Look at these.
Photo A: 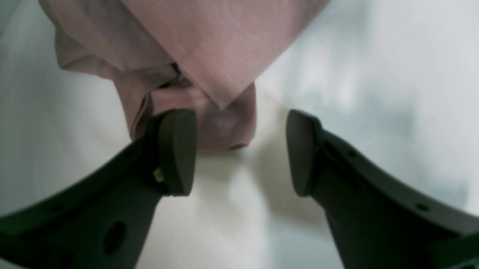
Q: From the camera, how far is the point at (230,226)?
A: 5.5 inches
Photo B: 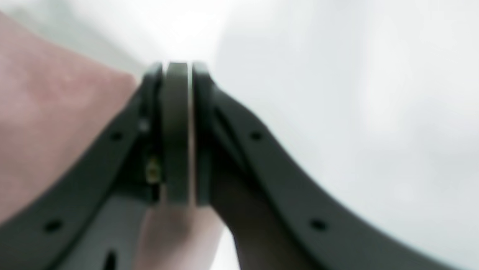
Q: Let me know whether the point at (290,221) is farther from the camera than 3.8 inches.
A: No
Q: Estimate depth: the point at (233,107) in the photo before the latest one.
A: 5.9 inches
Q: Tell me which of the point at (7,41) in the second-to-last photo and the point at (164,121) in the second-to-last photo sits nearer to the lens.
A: The point at (164,121) in the second-to-last photo
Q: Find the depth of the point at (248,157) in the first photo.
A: 5.6 inches
